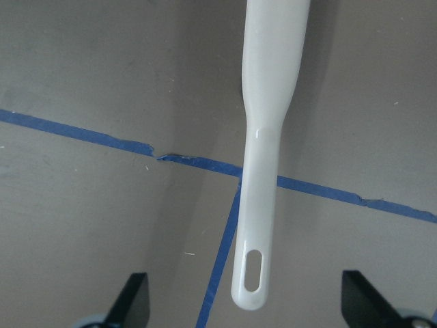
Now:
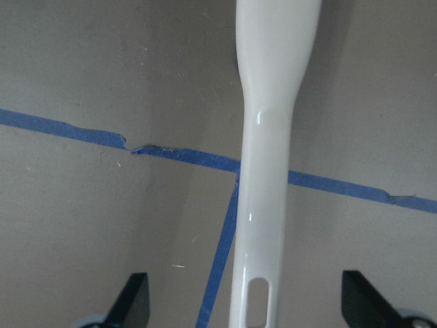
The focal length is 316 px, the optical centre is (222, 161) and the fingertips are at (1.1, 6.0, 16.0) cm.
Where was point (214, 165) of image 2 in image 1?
[221, 171]
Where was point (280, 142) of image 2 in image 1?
[272, 152]
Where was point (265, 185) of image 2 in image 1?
[260, 183]
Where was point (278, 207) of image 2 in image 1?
[270, 200]
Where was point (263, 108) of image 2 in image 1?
[260, 127]
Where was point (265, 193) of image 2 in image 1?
[260, 189]
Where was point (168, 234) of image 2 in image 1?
[182, 226]
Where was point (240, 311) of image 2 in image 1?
[240, 275]
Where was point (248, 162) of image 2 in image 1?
[248, 167]
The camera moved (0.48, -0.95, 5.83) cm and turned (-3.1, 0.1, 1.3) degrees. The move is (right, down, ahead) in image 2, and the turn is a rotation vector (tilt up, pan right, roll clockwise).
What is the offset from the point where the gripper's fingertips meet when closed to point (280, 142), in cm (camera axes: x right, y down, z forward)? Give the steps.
Match in image 1: (272, 152)
Lens distortion: small
Without the rotation = (272, 152) rotated by (3.1, -0.1, -1.3) degrees = (271, 134)
Disparity in x = 271 − 280 = -9 px, too small to triangulate
Depth by eye ≈ 15.4 cm
Right of the camera = (x − centre x) × depth / focal length = (280 − 222) × 15.4 / 316 = 2.8 cm
Down from the camera = (y − centre y) × depth / focal length = (142 − 161) × 15.4 / 316 = -0.9 cm
From the fingertips = (right, down, depth) − fingertips = (2.8, -0.9, 15.4) − (1.1, 6.0, 16.0) = (1.7, -6.9, -0.6) cm
Between the fingers? no
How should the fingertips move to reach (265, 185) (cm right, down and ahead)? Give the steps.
Match in image 1: (260, 183)
Lens distortion: small
Without the rotation = (260, 183) rotated by (3.1, -0.1, -1.3) degrees = (260, 165)
Disparity in y = 165 − 185 = -20 px
Pixels from centre = 165 − 161 = 4 px
Depth = (focal length × move down − pixels from centre × move ahead) / disparity = (316 × (-0.95) − 4 × 5.83) / (-20) = (-300.2 − 23.32) / (-20) = -323.52 / (-20) = 16.2 cm
Right of the camera = (x − centre x) × depth / focal length = (265 − 222) × 16.2 / 316 = 2.2 cm
Down from the camera = (y − centre y) × depth / focal length = (185 − 161) × 16.2 / 316 = 1.2 cm
From the fingertips = (right, down, depth) − fingertips = (2.2, 1.2, 16.2) − (1.1, 6.0, 16.0) = (1.1, -4.8, 0.2) cm
Between the fingers? no
